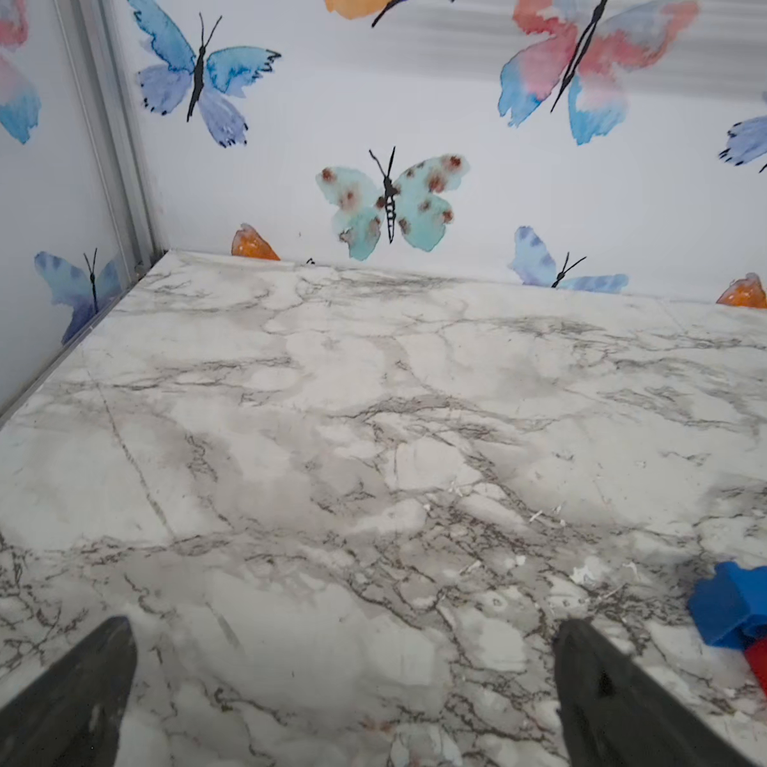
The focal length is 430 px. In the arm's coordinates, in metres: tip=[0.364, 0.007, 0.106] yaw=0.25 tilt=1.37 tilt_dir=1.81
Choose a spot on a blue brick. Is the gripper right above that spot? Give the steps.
Blue brick: pixel (742, 600)
Where the gripper would land: (327, 765)
Error right in the image ≈ 0.174 m
Error up in the image ≈ 0.047 m
Image right, in the arm's axes = (cos(yaw), sin(yaw)) = (cos(0.25), sin(0.25)) = (0.969, 0.247)
Image up, in the arm's axes = (-sin(yaw), cos(yaw)) = (-0.247, 0.969)
Move = error right × image right + error up × image up = 0.174 × (0.969, 0.247) + 0.047 × (-0.247, 0.969) = (0.157, 0.089) m
Target = tip + move = (0.364, 0.007) + (0.157, 0.089) = (0.521, 0.096) m
Length of the move = √(0.157² + 0.089²) = 0.180 m
Lined up (within 0.02 m)? 0.180 ≥ 0.02, so no
